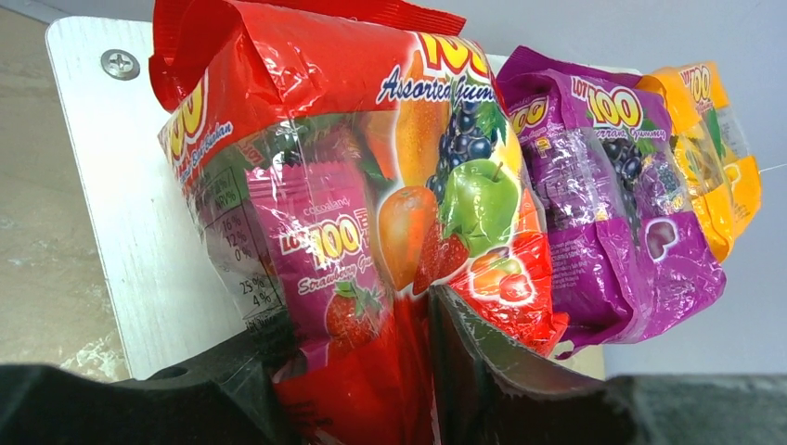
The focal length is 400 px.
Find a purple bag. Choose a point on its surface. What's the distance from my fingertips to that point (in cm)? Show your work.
Where the fingertips would meet: pixel (378, 293), depth ≈ 14.8 cm
Purple bag: pixel (638, 277), depth ≈ 20.4 cm
Forward = object depth - fingertip depth = 20.4 - 14.8 = 5.6 cm
Right of the fingertips ≈ 13.1 cm
Down from the fingertips ≈ 0.2 cm
Straight-line distance = √(forward² + right² + down²) = √(5.6² + 13.1² + 0.2²) = 14.2 cm
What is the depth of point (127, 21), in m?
0.153
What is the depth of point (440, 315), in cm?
11.6
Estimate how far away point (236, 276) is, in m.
0.090
